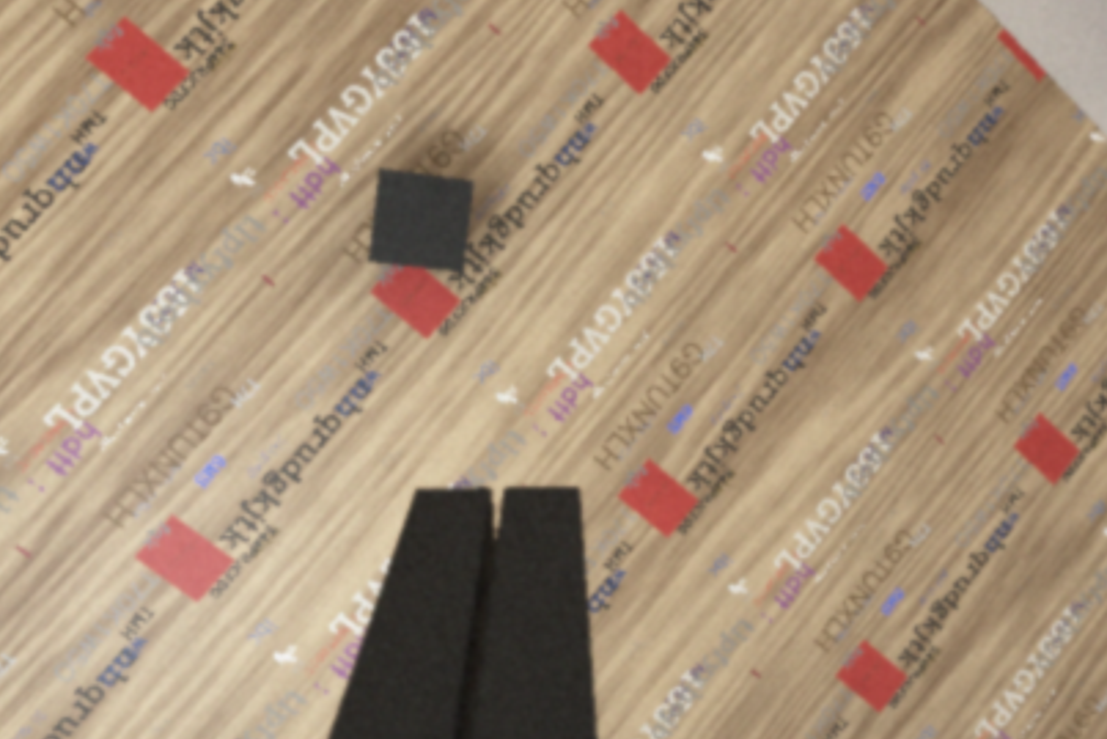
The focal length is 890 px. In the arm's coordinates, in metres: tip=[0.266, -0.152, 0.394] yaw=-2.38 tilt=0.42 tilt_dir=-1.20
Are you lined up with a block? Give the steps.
Block: pixel (421, 221)
Where the gripper would land: (448, 307)
Error right in the image ≈ -0.012 m
Error up in the image ≈ 0.039 m
Image right, in the arm's axes = (cos(yaw), sin(yaw)) = (cos(-2.38), sin(-2.38)) = (-0.724, -0.690)
Image up, in the arm's axes = (-sin(yaw), cos(yaw)) = (0.690, -0.724)
Move = error right × image right + error up × image up = -0.012 × (-0.724, -0.690) + 0.039 × (0.690, -0.724) = (0.036, -0.020) m
New position = tip + move = (0.266, -0.152) + (0.036, -0.020) = (0.302, -0.172) m
Length of the move = √(0.036² + (-0.020)²) = 0.041 m
Lined up (within 0.02 m)? 0.041 ≥ 0.02, so no
